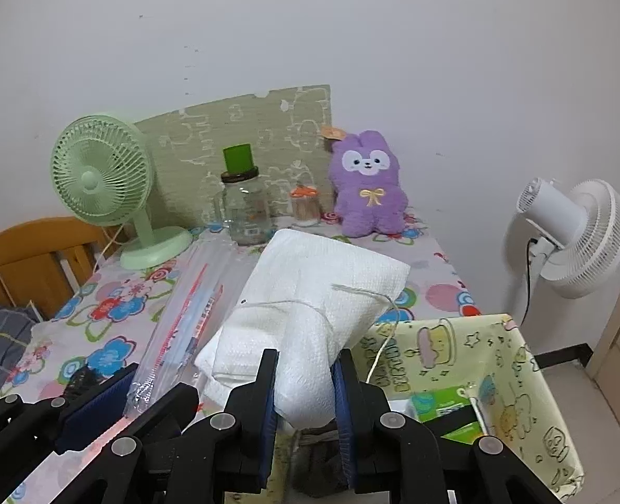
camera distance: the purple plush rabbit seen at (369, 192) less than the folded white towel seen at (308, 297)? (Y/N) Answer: N
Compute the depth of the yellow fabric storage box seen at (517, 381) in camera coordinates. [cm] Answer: about 18.0 centimetres
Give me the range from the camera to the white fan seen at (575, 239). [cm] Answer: about 51.5 centimetres
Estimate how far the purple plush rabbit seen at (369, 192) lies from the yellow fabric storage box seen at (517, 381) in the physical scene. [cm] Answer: about 43.8 centimetres
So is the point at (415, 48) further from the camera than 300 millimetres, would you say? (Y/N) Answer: Y
